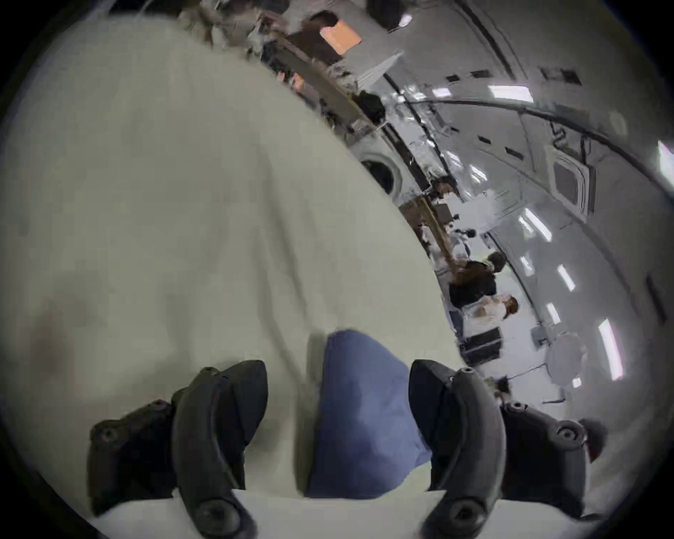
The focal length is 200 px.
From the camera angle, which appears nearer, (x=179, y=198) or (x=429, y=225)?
(x=179, y=198)

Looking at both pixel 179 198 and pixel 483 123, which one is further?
pixel 483 123

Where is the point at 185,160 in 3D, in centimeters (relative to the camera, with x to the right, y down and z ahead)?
(-11.8, -8.6, 11.4)

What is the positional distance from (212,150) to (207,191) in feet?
0.180

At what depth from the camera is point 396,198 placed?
55.17 inches

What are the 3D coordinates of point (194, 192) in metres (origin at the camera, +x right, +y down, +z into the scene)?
(-0.101, -0.055, 0.114)

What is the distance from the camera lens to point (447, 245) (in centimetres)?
162.5

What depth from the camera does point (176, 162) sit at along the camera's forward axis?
4.16 inches

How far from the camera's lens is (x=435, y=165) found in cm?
667.0

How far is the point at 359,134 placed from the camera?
1.139 metres

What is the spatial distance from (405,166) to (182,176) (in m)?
1.385

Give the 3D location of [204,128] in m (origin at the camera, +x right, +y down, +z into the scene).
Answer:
(-0.131, -0.141, 0.139)

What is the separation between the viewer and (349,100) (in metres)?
0.907

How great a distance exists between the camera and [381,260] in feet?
1.238

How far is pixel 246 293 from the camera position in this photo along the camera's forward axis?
123mm

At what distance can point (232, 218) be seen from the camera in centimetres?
13.6

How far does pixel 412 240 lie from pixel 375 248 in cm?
61.8

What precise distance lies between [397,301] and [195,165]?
1.168 ft

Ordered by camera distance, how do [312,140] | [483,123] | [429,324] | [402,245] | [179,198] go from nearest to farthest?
[179,198] → [312,140] → [429,324] → [402,245] → [483,123]

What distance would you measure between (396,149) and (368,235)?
1.090 meters

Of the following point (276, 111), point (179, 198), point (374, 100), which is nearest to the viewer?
point (179, 198)

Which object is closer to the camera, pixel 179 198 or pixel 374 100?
pixel 179 198

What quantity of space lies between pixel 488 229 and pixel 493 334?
3382mm
